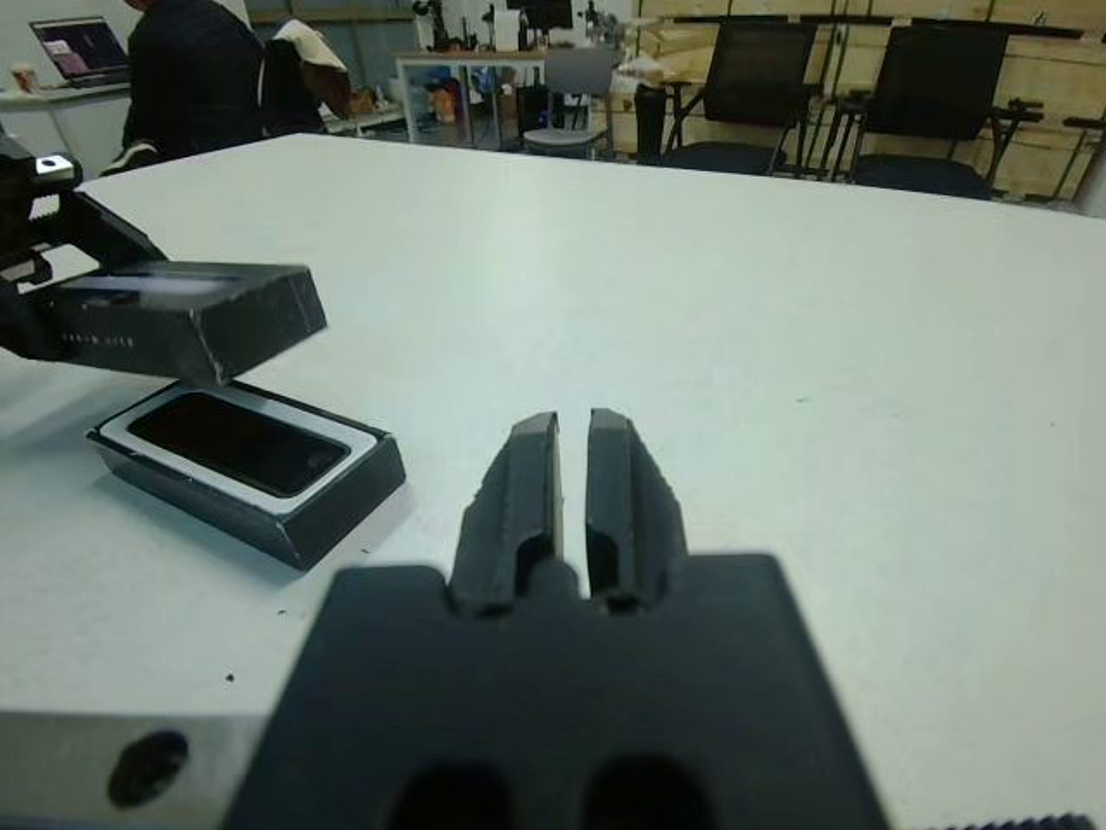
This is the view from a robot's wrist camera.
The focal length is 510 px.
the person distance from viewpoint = 1.396 m
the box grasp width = 0.054 m
